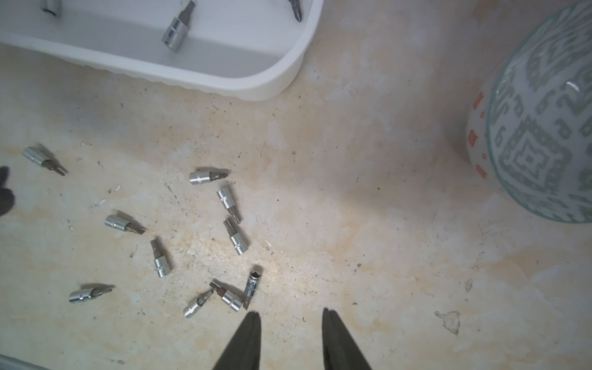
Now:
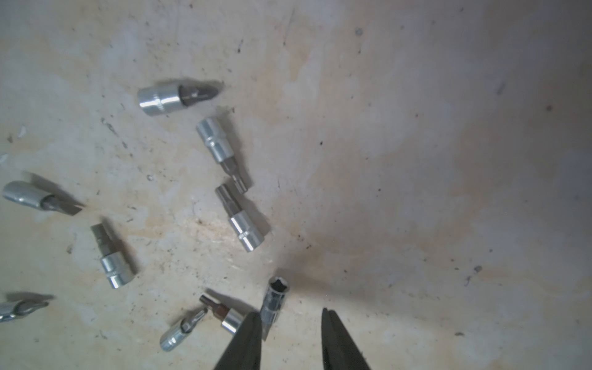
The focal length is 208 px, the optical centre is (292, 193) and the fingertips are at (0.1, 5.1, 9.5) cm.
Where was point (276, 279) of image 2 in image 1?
[254, 271]
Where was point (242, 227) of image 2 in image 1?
[236, 241]
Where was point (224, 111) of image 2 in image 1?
[230, 183]
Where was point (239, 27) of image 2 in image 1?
[239, 147]
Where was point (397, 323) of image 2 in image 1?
[321, 298]
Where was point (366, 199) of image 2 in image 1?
[301, 228]
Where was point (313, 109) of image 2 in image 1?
[274, 184]
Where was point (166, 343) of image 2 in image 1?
[187, 312]
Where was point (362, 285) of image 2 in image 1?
[301, 275]
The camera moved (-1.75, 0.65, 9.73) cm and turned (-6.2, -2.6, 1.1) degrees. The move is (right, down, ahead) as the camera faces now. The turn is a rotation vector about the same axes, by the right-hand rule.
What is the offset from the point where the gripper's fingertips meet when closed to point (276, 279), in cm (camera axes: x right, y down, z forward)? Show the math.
In image 1: (254, 271)
Lens distortion: small, but non-square pixels can throw off triangulation
Estimated depth ≈ 11.2 cm
Right of the camera ≈ -0.8 cm
Down from the camera ≈ 4.3 cm
Offset = (right, down, depth) - fingertips = (-0.8, 4.3, 11.2) - (0.1, 5.1, 9.5) = (-0.9, -0.8, 1.7) cm
Between the fingers? no
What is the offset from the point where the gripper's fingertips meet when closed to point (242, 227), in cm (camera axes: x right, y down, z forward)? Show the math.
In image 1: (236, 241)
Lens distortion: small
Without the rotation = (236, 241) rotated by (6.2, 2.6, -1.1) degrees = (248, 218)
Parallax in y = 218 - 227 = -9 px, too small to triangulate
Estimated depth ≈ 10.1 cm
Right of the camera ≈ -2.4 cm
Down from the camera ≈ 1.5 cm
Offset = (right, down, depth) - fingertips = (-2.4, 1.5, 10.1) - (0.1, 5.1, 9.5) = (-2.5, -3.6, 0.6) cm
Between the fingers? no
